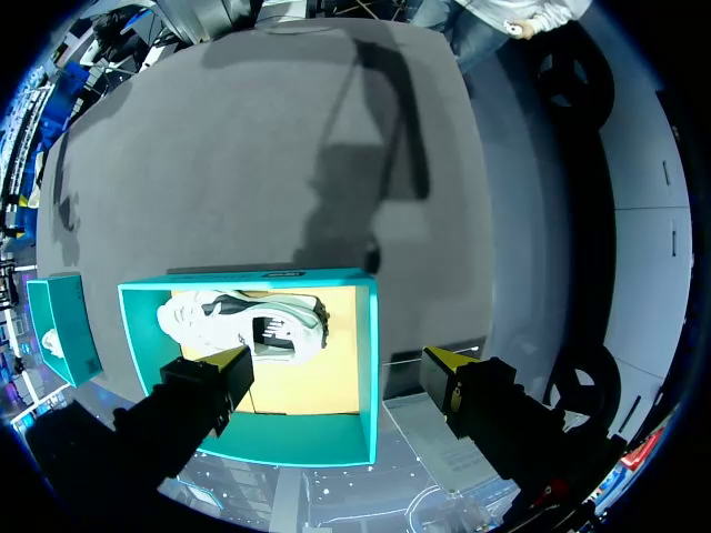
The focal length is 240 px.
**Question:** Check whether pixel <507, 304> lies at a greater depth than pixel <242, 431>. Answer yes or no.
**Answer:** yes

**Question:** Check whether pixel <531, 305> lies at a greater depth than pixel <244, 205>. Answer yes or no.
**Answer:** yes

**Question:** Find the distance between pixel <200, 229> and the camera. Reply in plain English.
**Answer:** That's 0.359 m.

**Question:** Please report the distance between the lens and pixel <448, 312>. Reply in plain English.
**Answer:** It's about 0.406 m away.

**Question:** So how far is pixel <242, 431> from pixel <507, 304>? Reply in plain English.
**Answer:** Around 0.592 m.

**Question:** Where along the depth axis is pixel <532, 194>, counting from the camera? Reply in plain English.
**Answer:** 0.406 m, roughly.

